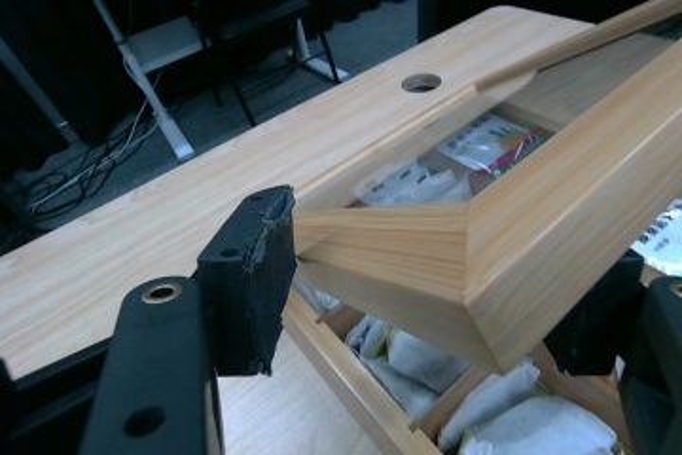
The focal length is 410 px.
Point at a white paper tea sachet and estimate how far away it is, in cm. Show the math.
Pixel: (506, 389)
Opposite edges: (441, 430), (537, 369)
Apparent size = √((537 − 441)² + (430 − 369)²) = 114 px
Actual size ≈ 5.4 cm
Distance from the camera = focal length × actual size ÷ apparent size = 410 × 5.4 ÷ 114 = 19.4 cm
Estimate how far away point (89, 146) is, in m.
1.840
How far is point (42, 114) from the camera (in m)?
1.762
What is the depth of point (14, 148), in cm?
168.1
